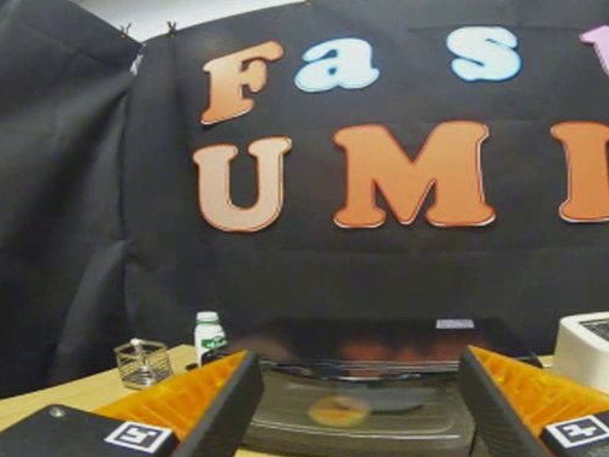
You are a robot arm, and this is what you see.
Q1. Can you tell me whether the white bottle seen at (209, 335) or pixel (387, 28) is closer to the camera?
A1. The closer one is the white bottle seen at (209, 335).

Q2. Estimate depth: pixel (175, 289).
A2. 1.105 m from the camera.

Q3. I'd like the distance from the camera to pixel (312, 221).
A3. Roughly 0.940 m.

Q4. Please compute the straight-line distance between the white bottle seen at (209, 335) and pixel (175, 289).
A4. 0.495 m

